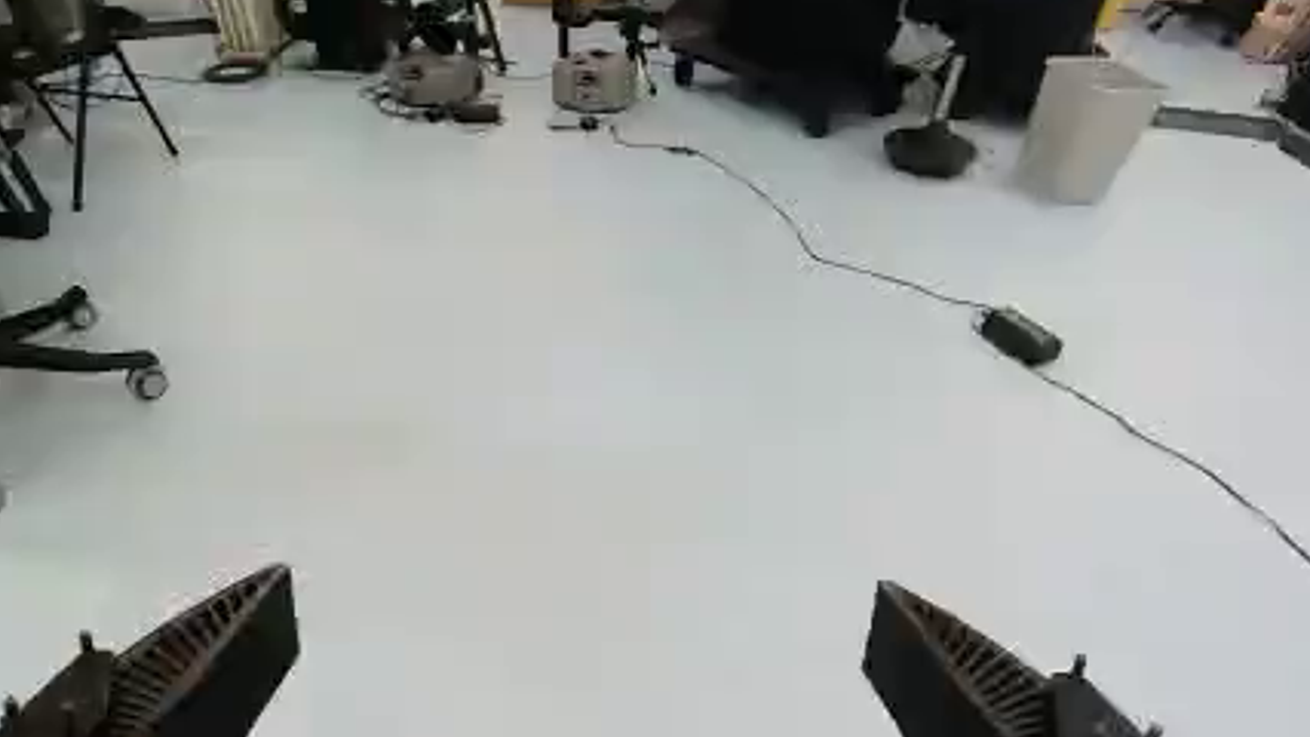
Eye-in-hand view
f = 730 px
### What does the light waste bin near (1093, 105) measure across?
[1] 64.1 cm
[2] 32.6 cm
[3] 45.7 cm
[2] 32.6 cm

